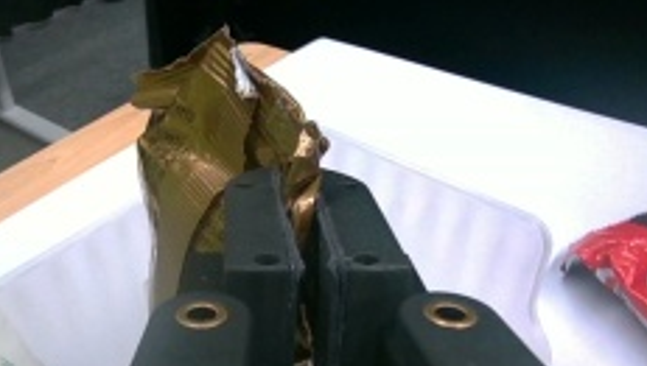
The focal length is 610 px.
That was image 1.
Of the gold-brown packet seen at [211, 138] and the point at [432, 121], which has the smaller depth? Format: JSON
{"answer": "gold-brown packet seen at [211, 138]"}
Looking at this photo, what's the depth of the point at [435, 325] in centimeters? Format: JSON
{"answer_cm": 7.4}
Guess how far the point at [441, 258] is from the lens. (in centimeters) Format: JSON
{"answer_cm": 25.0}
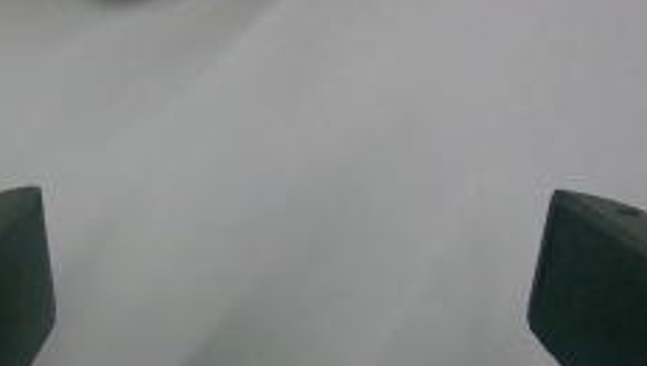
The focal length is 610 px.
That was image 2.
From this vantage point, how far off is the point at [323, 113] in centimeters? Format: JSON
{"answer_cm": 16.3}
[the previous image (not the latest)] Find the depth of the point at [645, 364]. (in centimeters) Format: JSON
{"answer_cm": 28.7}
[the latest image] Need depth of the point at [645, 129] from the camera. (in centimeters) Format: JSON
{"answer_cm": 16.4}
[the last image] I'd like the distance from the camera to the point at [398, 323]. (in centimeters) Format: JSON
{"answer_cm": 12.8}
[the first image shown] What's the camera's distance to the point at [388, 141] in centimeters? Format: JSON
{"answer_cm": 43.2}
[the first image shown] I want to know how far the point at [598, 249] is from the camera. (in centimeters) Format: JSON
{"answer_cm": 30.5}
